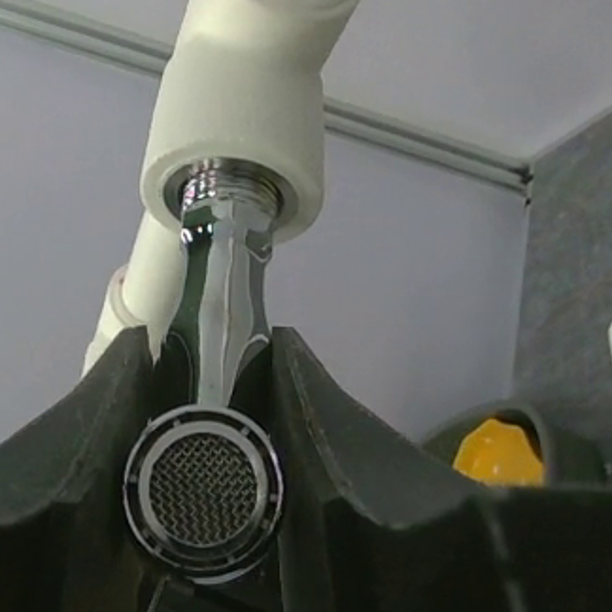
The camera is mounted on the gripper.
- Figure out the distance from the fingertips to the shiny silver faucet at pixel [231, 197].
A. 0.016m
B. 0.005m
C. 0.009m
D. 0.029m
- D.
